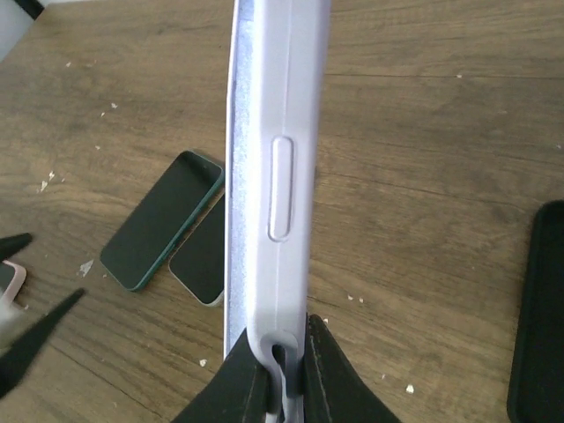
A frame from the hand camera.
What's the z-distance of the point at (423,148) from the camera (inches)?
11.6 inches
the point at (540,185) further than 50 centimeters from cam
no
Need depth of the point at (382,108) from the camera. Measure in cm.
32.6 centimeters
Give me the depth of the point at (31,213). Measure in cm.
42.8 centimeters
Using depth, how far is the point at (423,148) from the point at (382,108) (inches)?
2.3 inches
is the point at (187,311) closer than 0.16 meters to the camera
no
